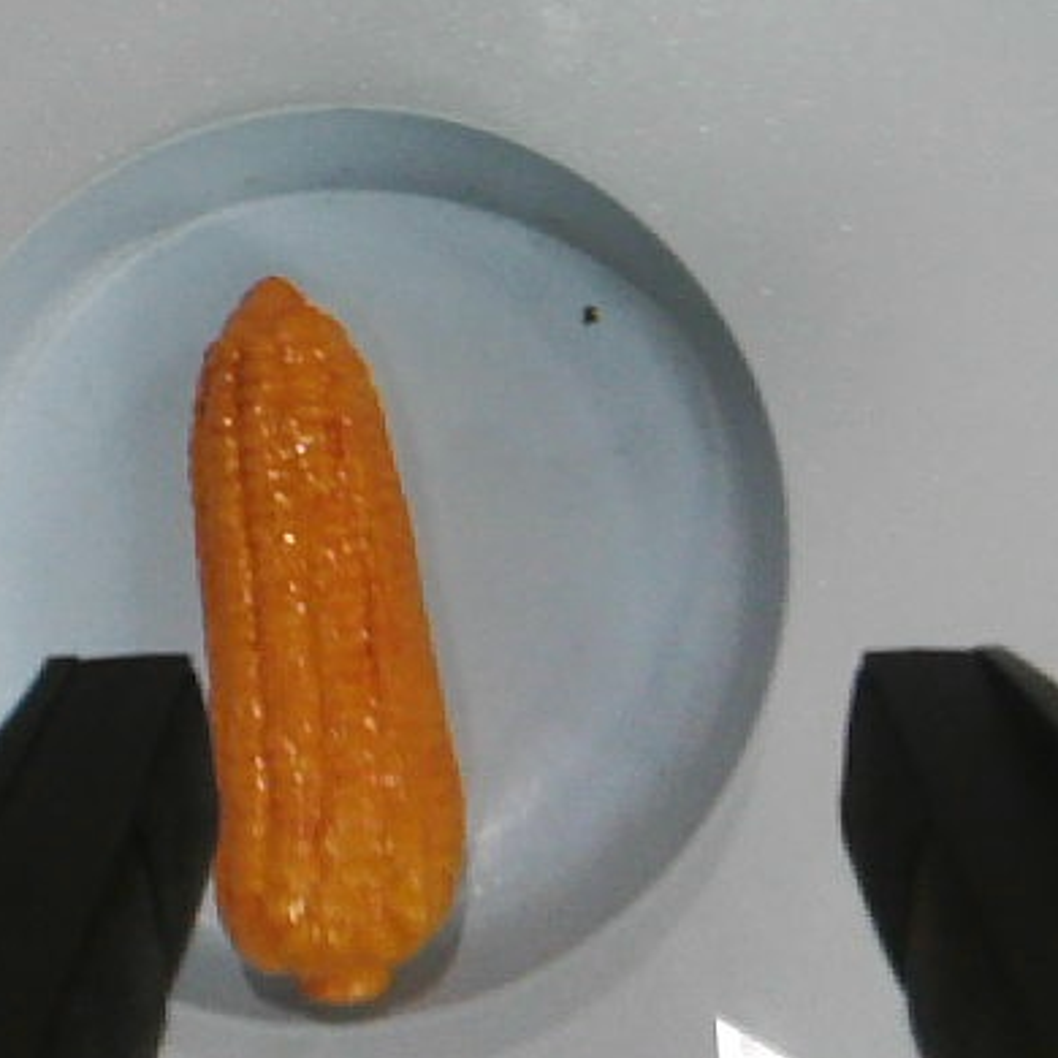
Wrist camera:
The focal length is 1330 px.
Estimate how far from the lens the plate is.
[a] 13.1 cm
[b] 28.4 cm
[b] 28.4 cm
Please work out how wide the corn is.
[a] 7.8 cm
[b] 4.1 cm
[b] 4.1 cm
Can u tell how long the corn is
[a] 55.8 cm
[b] 6.3 cm
[c] 26.9 cm
[d] 13.0 cm
[d] 13.0 cm
Camera-to-corn range?
[a] 41.5 cm
[b] 23.5 cm
[b] 23.5 cm
What is the true 3D distance from the corn @ x=337, y=855 to the plate @ x=579, y=429?
[a] 5.9 cm
[b] 16.8 cm
[c] 28.5 cm
[d] 9.9 cm
[d] 9.9 cm
